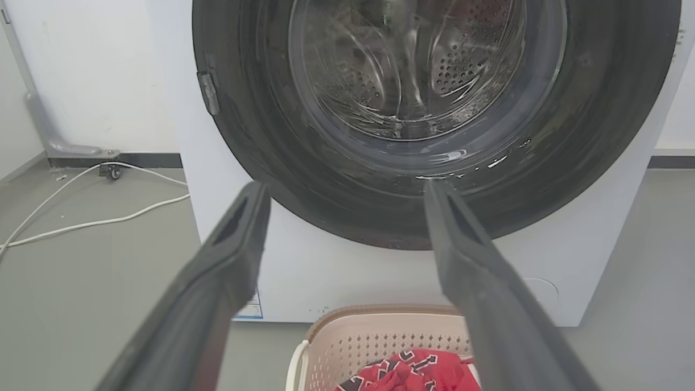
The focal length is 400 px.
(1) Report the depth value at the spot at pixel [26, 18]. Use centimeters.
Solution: 99.8 cm
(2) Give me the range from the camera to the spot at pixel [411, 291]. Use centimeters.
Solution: 63.5 cm
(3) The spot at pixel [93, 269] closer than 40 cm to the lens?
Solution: no
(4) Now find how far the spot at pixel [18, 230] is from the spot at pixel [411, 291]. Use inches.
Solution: 38.9 in
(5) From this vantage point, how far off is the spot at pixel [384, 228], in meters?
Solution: 0.516 m
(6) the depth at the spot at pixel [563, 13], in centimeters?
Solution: 39.2 cm
